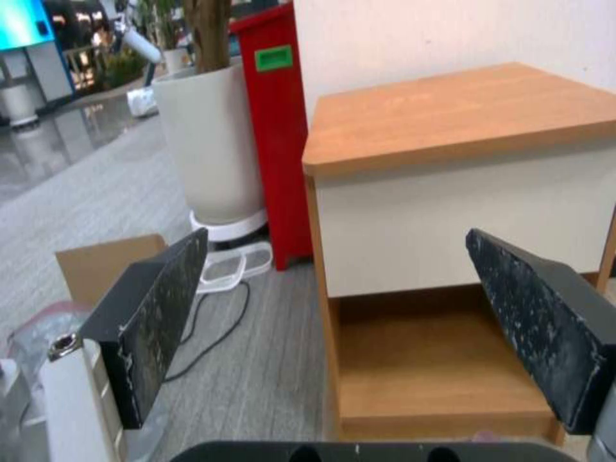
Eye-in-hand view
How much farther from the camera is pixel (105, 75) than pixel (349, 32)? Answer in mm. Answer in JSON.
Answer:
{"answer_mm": 4947}
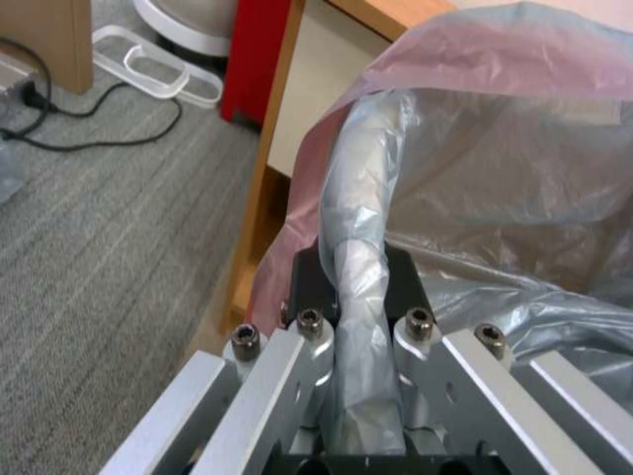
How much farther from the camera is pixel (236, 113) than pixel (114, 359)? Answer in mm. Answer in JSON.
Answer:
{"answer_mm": 432}
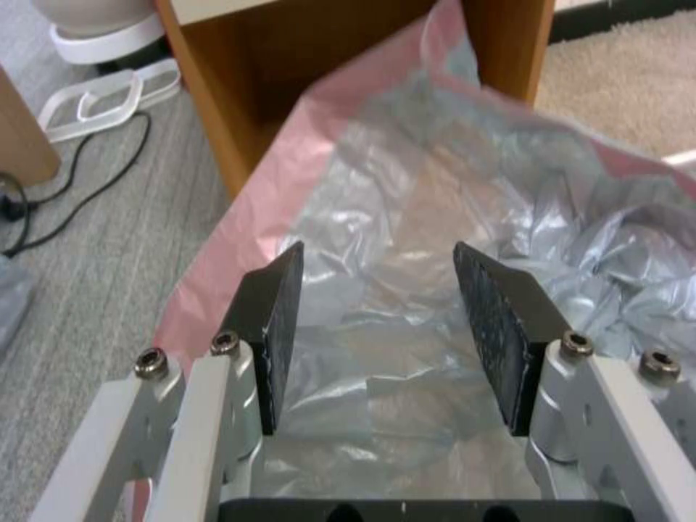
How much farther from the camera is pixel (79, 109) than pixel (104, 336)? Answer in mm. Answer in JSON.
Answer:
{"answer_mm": 339}
